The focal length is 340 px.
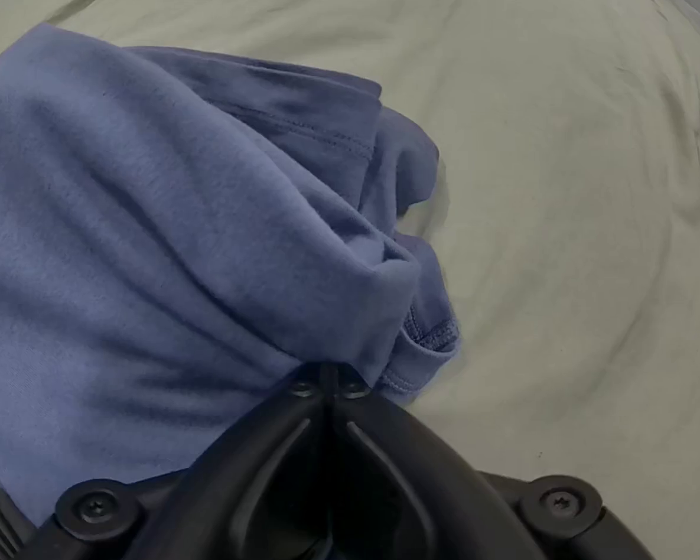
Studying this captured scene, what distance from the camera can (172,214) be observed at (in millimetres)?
87

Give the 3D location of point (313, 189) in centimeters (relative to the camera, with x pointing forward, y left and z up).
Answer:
(9.8, 1.1, 2.7)

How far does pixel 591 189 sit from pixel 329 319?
0.448 ft

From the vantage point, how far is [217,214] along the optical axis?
0.285 ft

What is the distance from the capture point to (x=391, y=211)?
0.117m

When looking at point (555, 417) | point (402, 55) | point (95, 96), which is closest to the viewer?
point (95, 96)

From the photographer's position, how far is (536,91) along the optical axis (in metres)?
0.149

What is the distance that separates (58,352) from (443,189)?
160mm

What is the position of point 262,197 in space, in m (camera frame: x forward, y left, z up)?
(0.085, 0.023, 0.022)

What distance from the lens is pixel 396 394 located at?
0.114 metres

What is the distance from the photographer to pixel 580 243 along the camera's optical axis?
123 millimetres

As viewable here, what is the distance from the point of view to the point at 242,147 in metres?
0.084

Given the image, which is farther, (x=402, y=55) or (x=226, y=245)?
(x=402, y=55)

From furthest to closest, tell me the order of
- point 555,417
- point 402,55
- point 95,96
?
point 402,55, point 555,417, point 95,96

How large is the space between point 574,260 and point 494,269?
1.51 inches

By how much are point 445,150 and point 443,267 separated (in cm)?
5.1

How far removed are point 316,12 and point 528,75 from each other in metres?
0.135

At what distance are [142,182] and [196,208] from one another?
2.0 cm

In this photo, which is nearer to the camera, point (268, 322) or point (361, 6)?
point (268, 322)

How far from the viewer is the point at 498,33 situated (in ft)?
0.539

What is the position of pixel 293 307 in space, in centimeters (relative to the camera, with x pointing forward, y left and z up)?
(9.7, 1.6, -0.8)

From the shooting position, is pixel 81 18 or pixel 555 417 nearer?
pixel 555 417

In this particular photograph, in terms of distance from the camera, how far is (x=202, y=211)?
0.285ft
